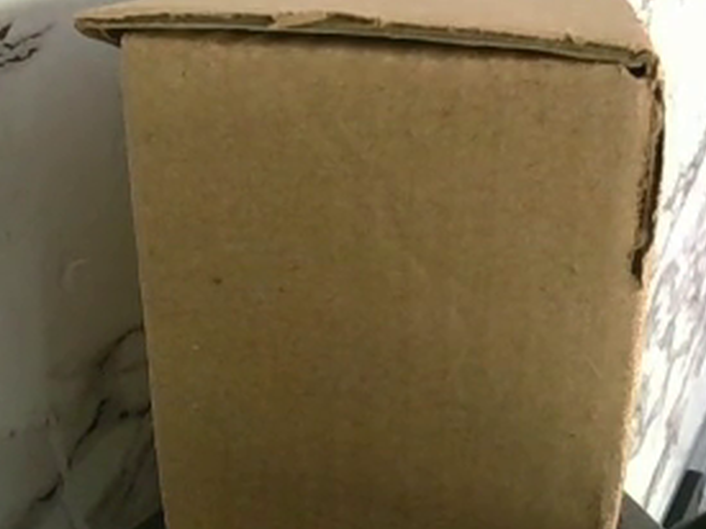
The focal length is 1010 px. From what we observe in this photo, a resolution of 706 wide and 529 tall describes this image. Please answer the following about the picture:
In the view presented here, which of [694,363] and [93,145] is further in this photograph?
[694,363]

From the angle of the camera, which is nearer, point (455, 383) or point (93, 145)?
point (455, 383)

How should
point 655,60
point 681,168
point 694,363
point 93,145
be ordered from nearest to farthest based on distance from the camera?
point 655,60, point 93,145, point 681,168, point 694,363

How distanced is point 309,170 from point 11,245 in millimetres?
49

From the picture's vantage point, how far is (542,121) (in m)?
0.09

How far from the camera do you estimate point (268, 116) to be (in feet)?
0.32

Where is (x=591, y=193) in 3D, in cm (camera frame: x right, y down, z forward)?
(2.3, -0.7, 9.5)

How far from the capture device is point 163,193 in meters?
0.10

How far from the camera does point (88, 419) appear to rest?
144 mm

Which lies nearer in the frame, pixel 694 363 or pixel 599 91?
pixel 599 91

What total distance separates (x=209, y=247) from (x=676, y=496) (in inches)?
21.25

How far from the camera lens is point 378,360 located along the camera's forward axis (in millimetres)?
103

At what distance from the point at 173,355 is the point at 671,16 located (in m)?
0.33

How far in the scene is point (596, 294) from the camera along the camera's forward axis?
9.8 cm

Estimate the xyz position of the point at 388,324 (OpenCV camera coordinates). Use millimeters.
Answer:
(4, 6, 102)

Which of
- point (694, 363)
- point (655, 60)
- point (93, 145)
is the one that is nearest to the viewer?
point (655, 60)

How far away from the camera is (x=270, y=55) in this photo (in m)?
0.10

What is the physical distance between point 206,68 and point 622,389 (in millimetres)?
51

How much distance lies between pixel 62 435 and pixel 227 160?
0.06m

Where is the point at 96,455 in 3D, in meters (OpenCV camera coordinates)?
(-0.037, 0.028, 0.147)

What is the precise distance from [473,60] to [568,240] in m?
0.02

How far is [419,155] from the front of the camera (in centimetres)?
9.7

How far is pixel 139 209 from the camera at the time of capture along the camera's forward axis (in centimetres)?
10.3
